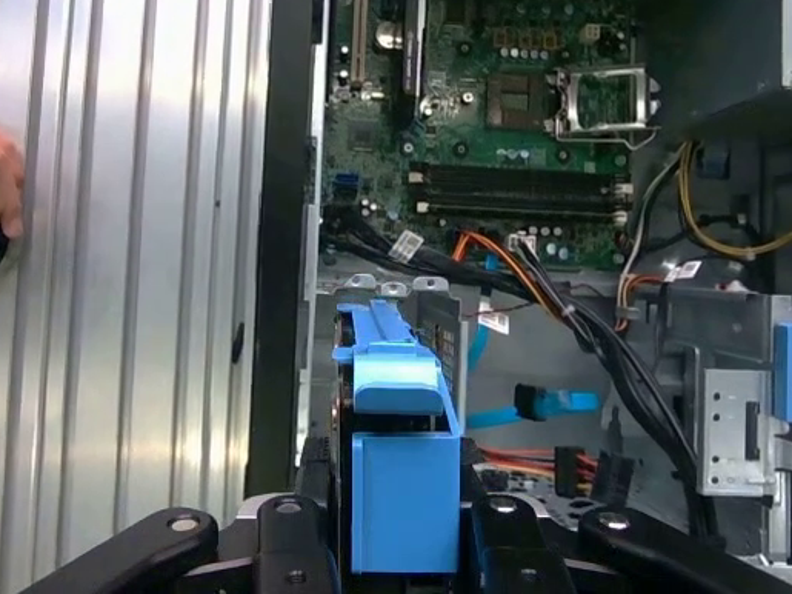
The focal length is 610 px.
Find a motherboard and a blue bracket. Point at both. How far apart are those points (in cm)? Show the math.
Motherboard: at (488, 110), depth ≈ 43.9 cm
Blue bracket: at (405, 471), depth ≈ 11.2 cm
Difference in the image plane ≈ 16.0 cm
Depth difference = 43.9 − 11.2 = 32.7 cm
Straight-line distance = √(difference in the image plane² + depth difference²) = √(16.0² + 32.7²) = 36.4 cm
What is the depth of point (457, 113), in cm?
44.1
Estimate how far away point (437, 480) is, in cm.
11.2
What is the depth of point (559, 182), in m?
0.434
